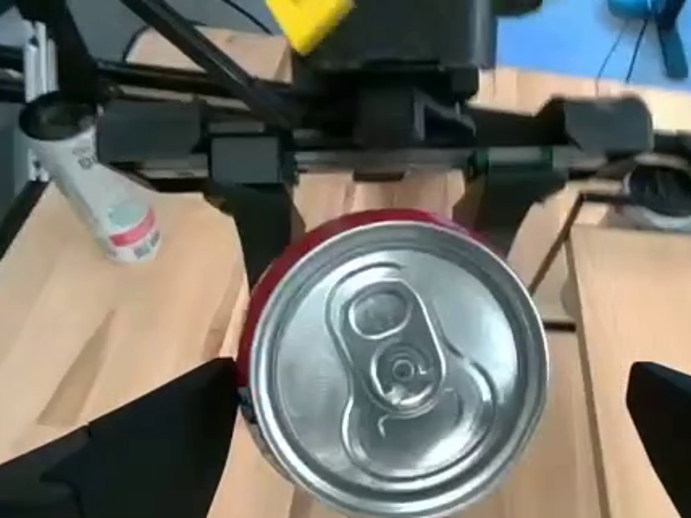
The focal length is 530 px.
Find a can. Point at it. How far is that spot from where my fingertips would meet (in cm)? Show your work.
Where the fingertips would meet: at (449, 380), depth: about 10.9 cm
Can: at (393, 357), depth: about 9.8 cm
Forward = object depth - fingertip depth = 9.8 - 10.9 = -1.1 cm
Right of the fingertips: about -1.2 cm
Down from the fingertips: about -0.6 cm
Distance = sqrt(forward^2 + right^2 + down^2) = sqrt((-1.1)^2 + (-1.2)^2 + (-0.6)^2) = 1.7 cm
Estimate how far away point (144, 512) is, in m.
0.072
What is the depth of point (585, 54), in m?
2.119
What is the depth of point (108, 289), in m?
0.483
